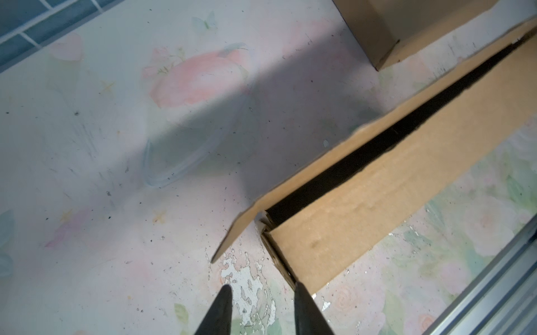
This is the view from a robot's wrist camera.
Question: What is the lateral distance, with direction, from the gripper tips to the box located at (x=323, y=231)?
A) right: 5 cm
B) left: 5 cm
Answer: A)

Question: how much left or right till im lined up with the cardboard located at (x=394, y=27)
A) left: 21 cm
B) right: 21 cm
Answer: B)

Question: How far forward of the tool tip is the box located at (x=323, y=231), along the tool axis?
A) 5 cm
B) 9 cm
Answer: A)

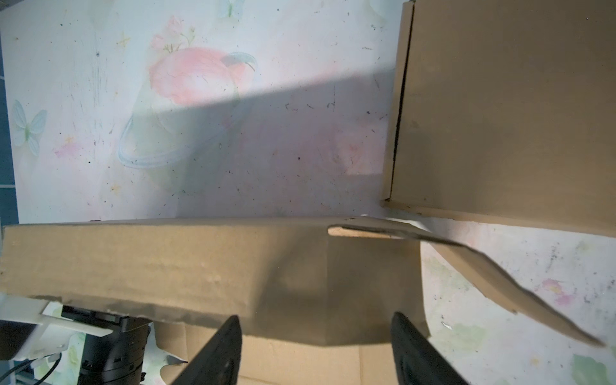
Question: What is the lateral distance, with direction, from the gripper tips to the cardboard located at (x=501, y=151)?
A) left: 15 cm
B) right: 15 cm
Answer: B)

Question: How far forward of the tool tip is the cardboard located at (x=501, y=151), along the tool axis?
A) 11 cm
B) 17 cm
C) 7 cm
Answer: A)

